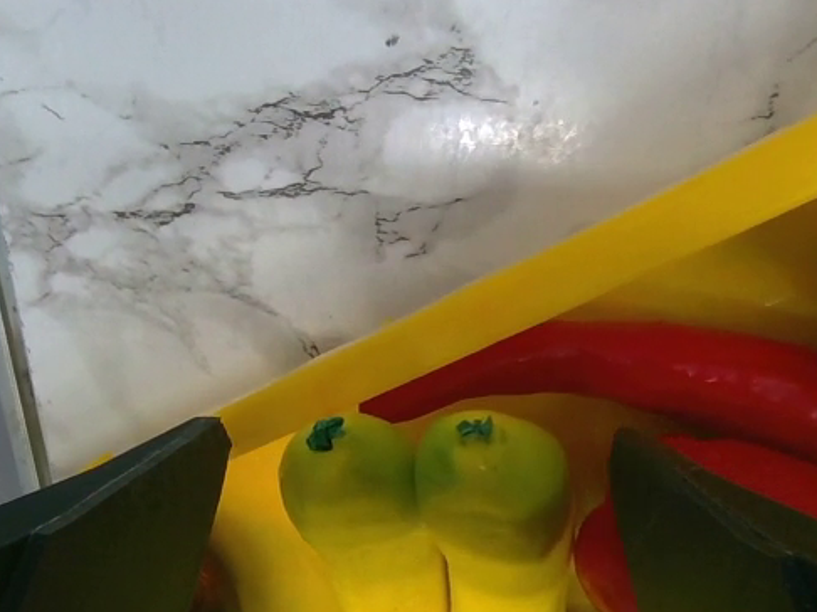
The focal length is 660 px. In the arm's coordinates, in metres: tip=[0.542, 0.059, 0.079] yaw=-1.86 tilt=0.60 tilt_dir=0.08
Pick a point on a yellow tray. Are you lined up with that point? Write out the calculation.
Yellow tray: at (740, 217)
Going straight down, the gripper lands at: (411, 444)
Offset right in the picture ≈ 0.060 m
Offset up in the picture ≈ 0.053 m
Picture right, in the arm's axes = (cos(yaw), sin(yaw)) = (cos(-1.86), sin(-1.86)) = (-0.285, -0.958)
Picture up, in the arm's axes = (-sin(yaw), cos(yaw)) = (0.958, -0.285)
Move = offset right * picture right + offset up * picture up = 0.060 * (-0.285, -0.958) + 0.053 * (0.958, -0.285) = (0.034, -0.073) m
Target = tip + move = (0.542, 0.059) + (0.034, -0.073) = (0.576, -0.014) m
Length of the move = sqrt(0.034^2 + (-0.073)^2) = 0.081 m
Lined up (within 0.02 m)? 0.081 >= 0.02, so no
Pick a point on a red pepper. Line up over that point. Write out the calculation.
Red pepper: at (784, 395)
Going straight down, the gripper lands at: (411, 444)
Offset right in the picture ≈ 0.082 m
Offset up in the picture ≈ 0.010 m
Picture right, in the arm's axes = (cos(yaw), sin(yaw)) = (cos(-1.86), sin(-1.86)) = (-0.285, -0.958)
Picture up, in the arm's axes = (-sin(yaw), cos(yaw)) = (0.958, -0.285)
Move = offset right * picture right + offset up * picture up = 0.082 * (-0.285, -0.958) + 0.010 * (0.958, -0.285) = (-0.014, -0.081) m
Target = tip + move = (0.542, 0.059) + (-0.014, -0.081) = (0.528, -0.022) m
Length of the move = sqrt((-0.014)^2 + (-0.081)^2) = 0.082 m
Lined up before moving (within 0.02 m)? 0.082 >= 0.02, so no
